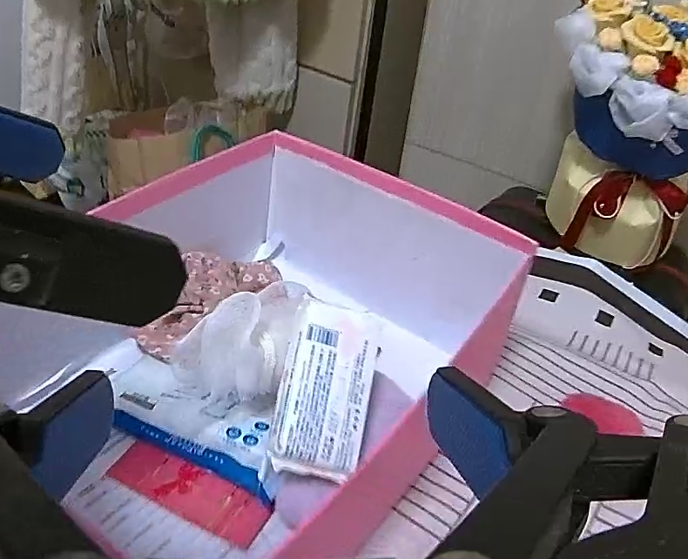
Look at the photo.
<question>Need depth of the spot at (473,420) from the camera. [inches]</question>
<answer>4.7 in</answer>
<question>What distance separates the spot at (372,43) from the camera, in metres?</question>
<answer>0.867 m</answer>
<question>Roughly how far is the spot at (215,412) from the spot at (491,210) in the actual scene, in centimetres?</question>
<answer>71.8 cm</answer>
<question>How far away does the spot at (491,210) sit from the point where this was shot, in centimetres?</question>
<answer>97.2 cm</answer>
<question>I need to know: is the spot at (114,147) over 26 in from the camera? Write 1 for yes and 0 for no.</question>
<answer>1</answer>
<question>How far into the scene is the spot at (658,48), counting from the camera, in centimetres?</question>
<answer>65.6 cm</answer>
